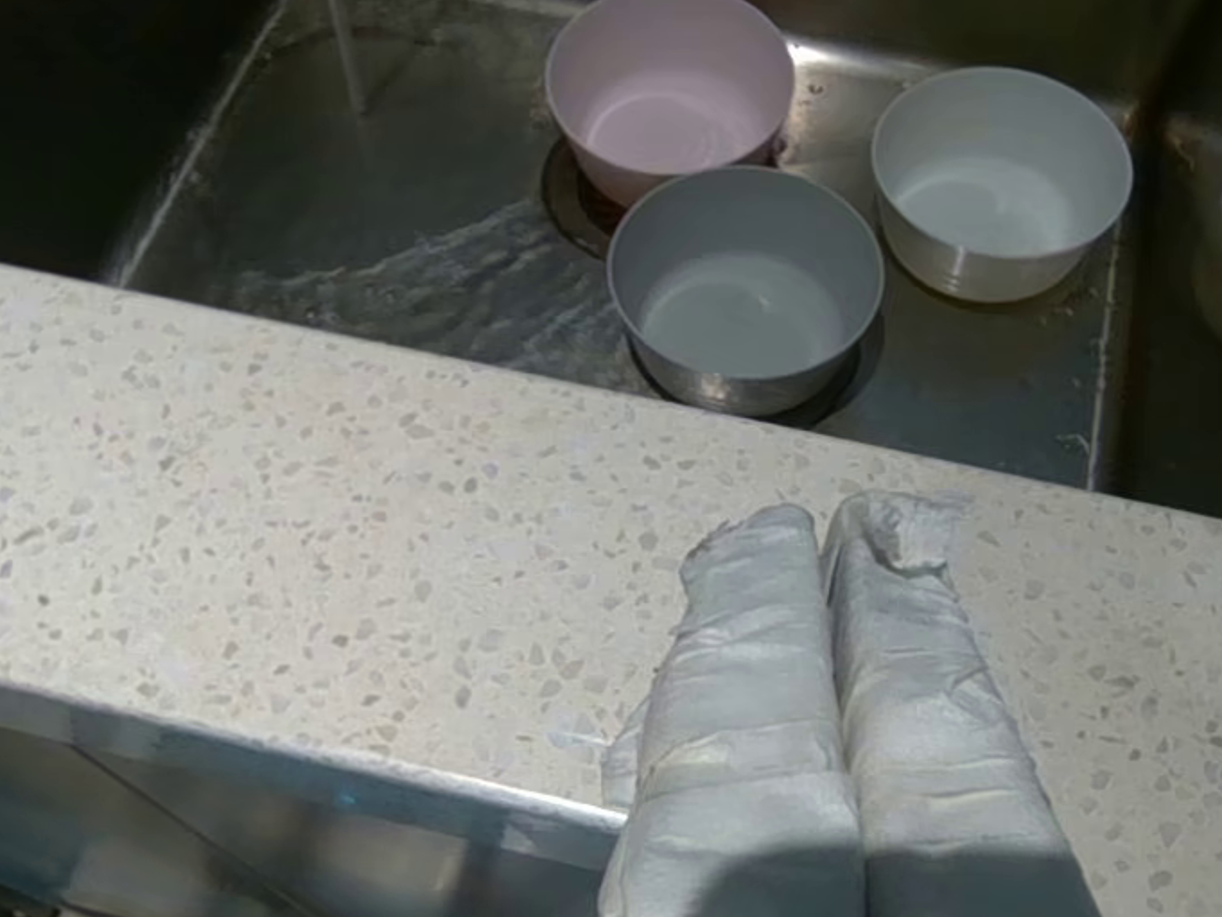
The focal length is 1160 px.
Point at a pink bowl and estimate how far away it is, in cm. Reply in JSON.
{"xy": [666, 76], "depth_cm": 59.5}
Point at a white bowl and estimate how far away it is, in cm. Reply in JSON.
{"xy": [1000, 157], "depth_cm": 57.3}
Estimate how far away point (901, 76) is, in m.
0.613
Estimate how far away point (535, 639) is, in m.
0.237
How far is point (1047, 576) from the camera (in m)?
0.246
